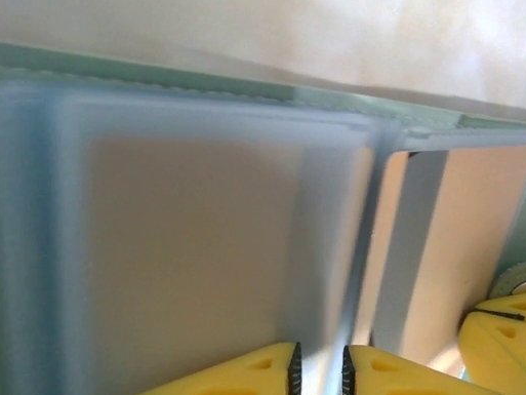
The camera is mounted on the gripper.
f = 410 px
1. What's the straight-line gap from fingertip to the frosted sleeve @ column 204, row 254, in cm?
4.0 cm
